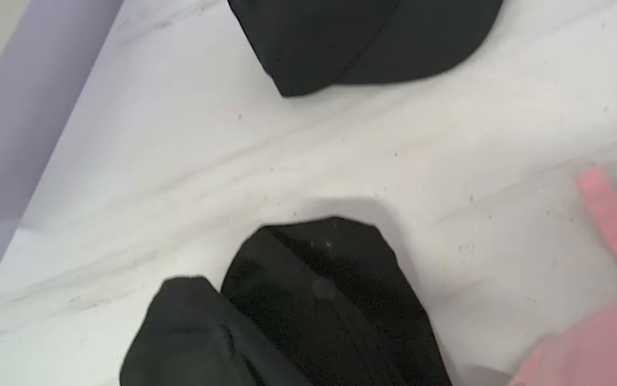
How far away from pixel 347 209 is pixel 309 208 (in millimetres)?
35

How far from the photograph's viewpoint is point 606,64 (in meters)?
0.342

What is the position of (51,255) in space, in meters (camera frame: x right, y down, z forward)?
(-0.296, 0.068, 0.531)

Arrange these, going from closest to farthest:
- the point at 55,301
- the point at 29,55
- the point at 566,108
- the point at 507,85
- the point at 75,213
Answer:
the point at 566,108
the point at 507,85
the point at 55,301
the point at 75,213
the point at 29,55

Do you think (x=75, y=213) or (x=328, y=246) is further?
(x=75, y=213)

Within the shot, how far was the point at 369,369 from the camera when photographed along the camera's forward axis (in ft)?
0.851

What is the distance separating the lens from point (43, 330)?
47.9cm

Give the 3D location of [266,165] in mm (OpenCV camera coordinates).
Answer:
(-40, -22, 444)

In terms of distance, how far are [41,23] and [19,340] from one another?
0.393 m

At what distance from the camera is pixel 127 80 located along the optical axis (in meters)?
0.620

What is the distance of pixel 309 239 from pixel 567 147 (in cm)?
17.9

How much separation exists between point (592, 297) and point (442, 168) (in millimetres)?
127

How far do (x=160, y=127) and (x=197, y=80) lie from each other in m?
0.066

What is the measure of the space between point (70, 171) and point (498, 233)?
50.4 centimetres

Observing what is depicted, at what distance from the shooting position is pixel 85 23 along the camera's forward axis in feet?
2.278

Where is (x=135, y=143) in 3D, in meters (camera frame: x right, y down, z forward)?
(-0.202, -0.052, 0.551)

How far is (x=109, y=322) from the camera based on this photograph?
443mm

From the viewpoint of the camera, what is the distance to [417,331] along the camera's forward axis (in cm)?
30.6

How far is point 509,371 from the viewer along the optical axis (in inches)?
11.13

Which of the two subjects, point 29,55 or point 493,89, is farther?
point 29,55

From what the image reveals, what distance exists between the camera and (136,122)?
0.567m

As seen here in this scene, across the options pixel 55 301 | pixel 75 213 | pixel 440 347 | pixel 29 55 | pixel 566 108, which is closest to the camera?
pixel 440 347

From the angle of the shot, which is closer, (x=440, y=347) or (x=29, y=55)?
(x=440, y=347)
